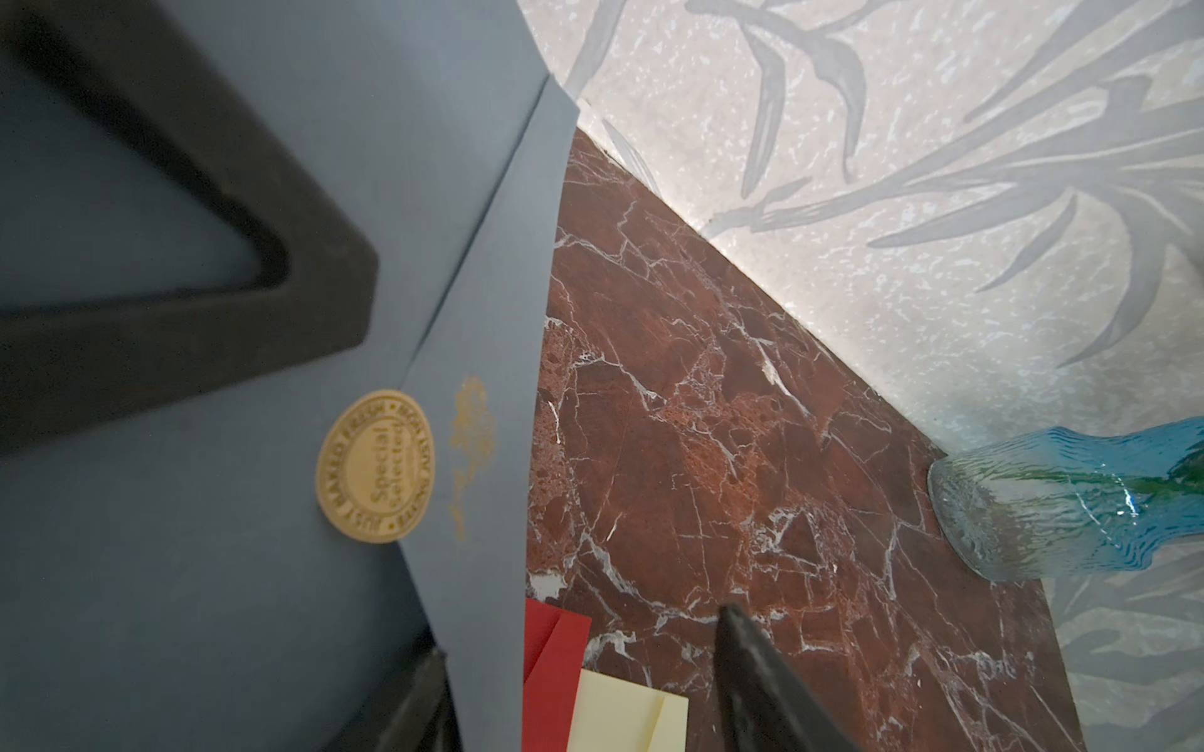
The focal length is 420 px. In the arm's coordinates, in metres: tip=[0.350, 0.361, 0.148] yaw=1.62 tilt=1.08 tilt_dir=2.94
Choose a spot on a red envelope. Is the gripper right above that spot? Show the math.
Red envelope: at (558, 630)
Spot straight below the gripper: (464, 641)
Gap right in the image ≈ 0.046 m
Gap up in the image ≈ 0.006 m
Image right, in the arm's axes = (cos(yaw), sin(yaw)) = (cos(1.62), sin(1.62)) = (-0.049, 0.999)
Image up, in the arm's axes = (-sin(yaw), cos(yaw)) = (-0.999, -0.049)
Move = gap right × image right + gap up × image up = 0.046 × (-0.049, 0.999) + 0.006 × (-0.999, -0.049) = (-0.008, 0.046) m
Target = tip + move = (0.350, 0.361) + (-0.008, 0.046) = (0.342, 0.407) m
Distance to move = √((-0.008)² + 0.046²) = 0.047 m
Lined up (within 0.02 m)? 0.047 ≥ 0.02, so no
